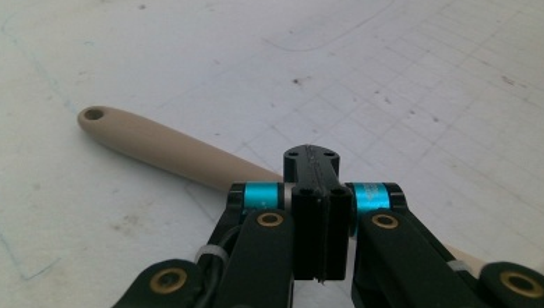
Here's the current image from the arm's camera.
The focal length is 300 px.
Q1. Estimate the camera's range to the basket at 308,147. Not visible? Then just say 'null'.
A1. null

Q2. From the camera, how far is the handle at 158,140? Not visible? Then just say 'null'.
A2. 14.9 cm

